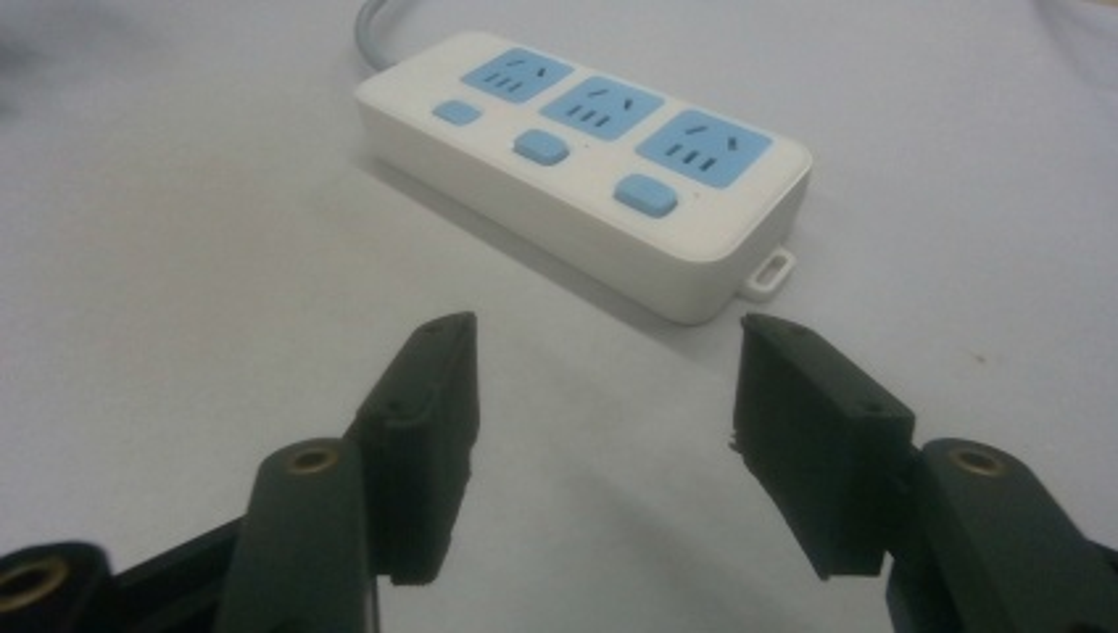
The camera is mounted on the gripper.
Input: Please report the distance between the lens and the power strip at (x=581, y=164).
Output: About 18.5 centimeters
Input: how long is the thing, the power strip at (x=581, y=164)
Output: About 16.8 centimeters
